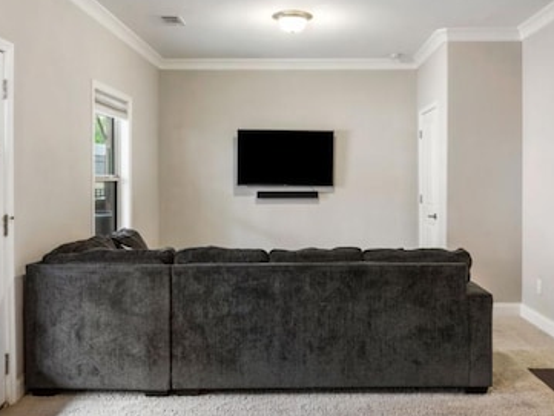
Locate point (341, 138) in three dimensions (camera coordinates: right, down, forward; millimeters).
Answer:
(799, -857, 6451)

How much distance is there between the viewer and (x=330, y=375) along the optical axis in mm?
3241

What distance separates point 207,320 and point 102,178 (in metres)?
2.29

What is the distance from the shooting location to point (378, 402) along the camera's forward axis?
3149 mm

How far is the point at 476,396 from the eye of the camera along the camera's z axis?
3.21m

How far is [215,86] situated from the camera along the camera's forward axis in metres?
6.48

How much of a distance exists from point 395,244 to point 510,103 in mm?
2204

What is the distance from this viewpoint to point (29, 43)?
335 centimetres

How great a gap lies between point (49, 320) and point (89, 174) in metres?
1.45

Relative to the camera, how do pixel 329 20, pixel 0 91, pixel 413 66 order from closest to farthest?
pixel 0 91
pixel 329 20
pixel 413 66

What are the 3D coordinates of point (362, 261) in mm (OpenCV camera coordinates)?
(531, 326, 3244)

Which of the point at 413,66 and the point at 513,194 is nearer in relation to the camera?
the point at 513,194

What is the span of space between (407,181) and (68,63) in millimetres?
4082

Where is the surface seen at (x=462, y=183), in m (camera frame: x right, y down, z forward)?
(1.82, -0.24, 5.11)

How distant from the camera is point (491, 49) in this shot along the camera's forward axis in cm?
500

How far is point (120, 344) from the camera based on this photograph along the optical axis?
128 inches

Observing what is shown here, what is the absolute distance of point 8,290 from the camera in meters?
3.14

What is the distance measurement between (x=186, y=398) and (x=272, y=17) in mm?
3160

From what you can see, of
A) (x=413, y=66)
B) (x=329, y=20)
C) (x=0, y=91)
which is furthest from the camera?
(x=413, y=66)

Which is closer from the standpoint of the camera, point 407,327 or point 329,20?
point 407,327

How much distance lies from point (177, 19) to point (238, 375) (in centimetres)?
312

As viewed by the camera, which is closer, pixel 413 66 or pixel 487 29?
pixel 487 29

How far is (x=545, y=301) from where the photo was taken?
4562mm
